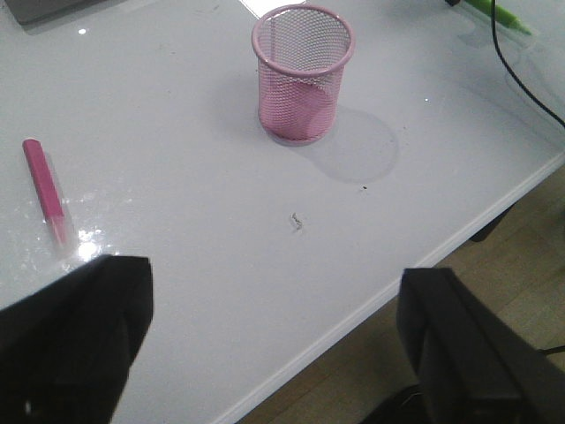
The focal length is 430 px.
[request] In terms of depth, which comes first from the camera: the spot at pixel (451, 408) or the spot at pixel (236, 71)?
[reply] the spot at pixel (451, 408)
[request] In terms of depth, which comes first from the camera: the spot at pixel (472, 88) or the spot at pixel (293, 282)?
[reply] the spot at pixel (293, 282)
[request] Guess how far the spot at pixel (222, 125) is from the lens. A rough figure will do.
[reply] 450 millimetres
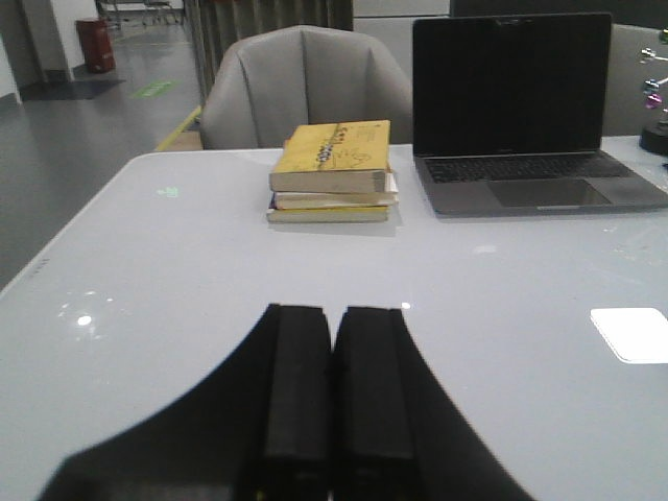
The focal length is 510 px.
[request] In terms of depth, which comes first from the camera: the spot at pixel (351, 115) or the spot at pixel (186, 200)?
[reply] the spot at pixel (186, 200)
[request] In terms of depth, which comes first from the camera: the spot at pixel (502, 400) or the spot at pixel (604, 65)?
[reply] the spot at pixel (502, 400)
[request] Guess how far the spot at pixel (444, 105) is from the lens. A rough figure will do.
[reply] 800 millimetres
